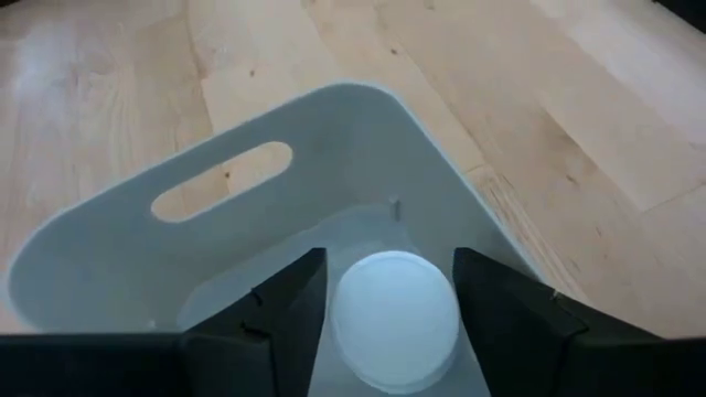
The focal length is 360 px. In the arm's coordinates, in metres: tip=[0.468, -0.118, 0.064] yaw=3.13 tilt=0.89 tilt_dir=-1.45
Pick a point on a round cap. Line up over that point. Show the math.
Round cap: at (394, 289)
Spot straight below the gripper: (389, 260)
Gap right in the image ≈ 0.002 m
Gap up in the image ≈ -0.013 m
Image right, in the arm's axes = (cos(yaw), sin(yaw)) = (cos(3.13), sin(3.13)) = (-1.000, 0.012)
Image up, in the arm's axes = (-sin(yaw), cos(yaw)) = (-0.012, -1.000)
Move = gap right × image right + gap up × image up = 0.002 × (-1.000, 0.012) + (-0.013) × (-0.012, -1.000) = (-0.002, 0.013) m
Target = tip + move = (0.468, -0.118) + (-0.002, 0.013) = (0.466, -0.105) m
Distance to move = √((-0.002)² + 0.013²) = 0.013 m
Already lined up (within 0.02 m)? 0.013 < 0.02, so yes
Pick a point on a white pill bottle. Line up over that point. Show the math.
White pill bottle: at (394, 321)
Spot straight below the gripper: (389, 260)
Gap right in the image ≈ 0.002 m
Gap up in the image ≈ -0.021 m
Image right, in the arm's axes = (cos(yaw), sin(yaw)) = (cos(3.13), sin(3.13)) = (-1.000, 0.012)
Image up, in the arm's axes = (-sin(yaw), cos(yaw)) = (-0.012, -1.000)
Move = gap right × image right + gap up × image up = 0.002 × (-1.000, 0.012) + (-0.021) × (-0.012, -1.000) = (-0.002, 0.021) m
Target = tip + move = (0.468, -0.118) + (-0.002, 0.021) = (0.466, -0.097) m
Distance to move = √((-0.002)² + 0.021²) = 0.021 m
Already lined up (within 0.02 m)? 0.021 ≥ 0.02, so no
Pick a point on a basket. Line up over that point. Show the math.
Basket: at (134, 254)
Spot straight below the gripper: (389, 260)
Gap right in the image ≈ -0.101 m
Gap up in the image ≈ 0.013 m
Image right, in the arm's axes = (cos(yaw), sin(yaw)) = (cos(3.13), sin(3.13)) = (-1.000, 0.012)
Image up, in the arm's axes = (-sin(yaw), cos(yaw)) = (-0.012, -1.000)
Move = gap right × image right + gap up × image up = -0.101 × (-1.000, 0.012) + 0.013 × (-0.012, -1.000) = (0.101, -0.014) m
Target = tip + move = (0.468, -0.118) + (0.101, -0.014) = (0.569, -0.132) m
Distance to move = √(0.101² + (-0.014)²) = 0.102 m
Already lined up (within 0.02 m)? 0.102 ≥ 0.02, so no
